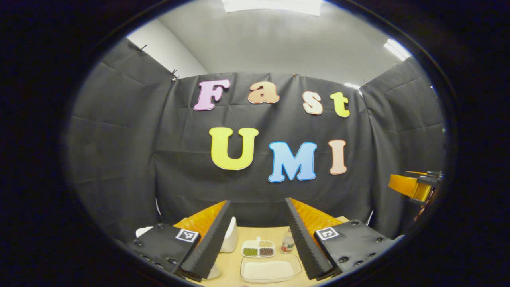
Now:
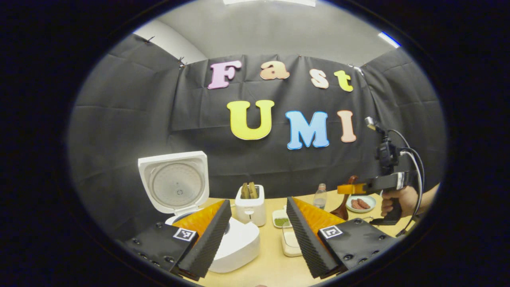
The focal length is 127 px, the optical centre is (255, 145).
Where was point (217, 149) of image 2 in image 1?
[198, 175]
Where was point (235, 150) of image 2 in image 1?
[215, 178]
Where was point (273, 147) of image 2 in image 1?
[254, 178]
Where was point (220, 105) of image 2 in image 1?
[203, 129]
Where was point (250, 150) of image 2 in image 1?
[231, 179]
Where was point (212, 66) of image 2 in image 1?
[201, 84]
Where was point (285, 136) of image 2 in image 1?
[267, 168]
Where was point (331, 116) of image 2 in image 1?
[321, 146]
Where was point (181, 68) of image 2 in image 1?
[172, 82]
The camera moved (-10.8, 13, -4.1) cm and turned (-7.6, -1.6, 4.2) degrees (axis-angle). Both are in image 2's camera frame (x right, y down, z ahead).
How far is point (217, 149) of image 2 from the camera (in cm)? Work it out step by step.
In image 1: (198, 175)
Lens distortion: too large to triangulate
Depth by eye ≈ 93.0 cm
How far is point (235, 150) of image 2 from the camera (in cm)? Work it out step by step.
In image 1: (215, 178)
Lens distortion: too large to triangulate
Depth by eye ≈ 93.2 cm
